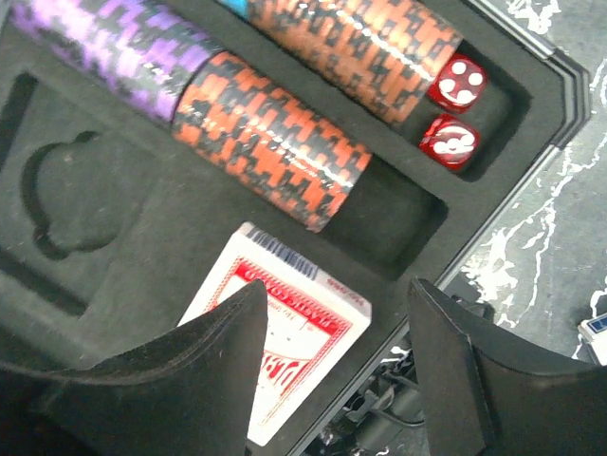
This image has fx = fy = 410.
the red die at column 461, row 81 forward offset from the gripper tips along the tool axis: 2.4 in
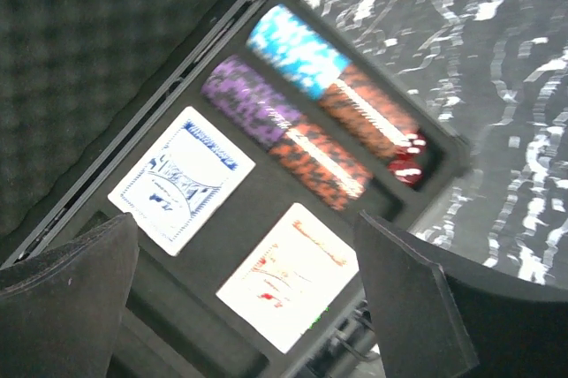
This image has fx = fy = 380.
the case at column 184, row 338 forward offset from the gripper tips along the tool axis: 0.5 in
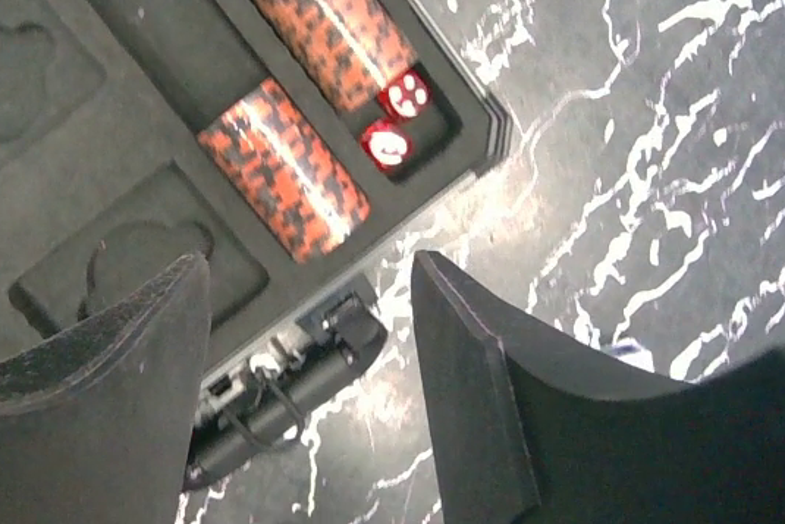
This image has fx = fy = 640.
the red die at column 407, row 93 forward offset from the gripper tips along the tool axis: 4.7 in
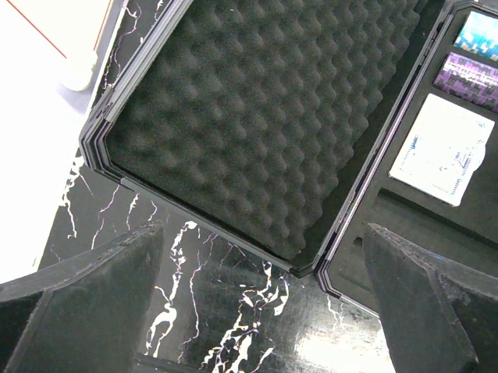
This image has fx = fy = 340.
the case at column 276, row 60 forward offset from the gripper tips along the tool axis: 6.5 in
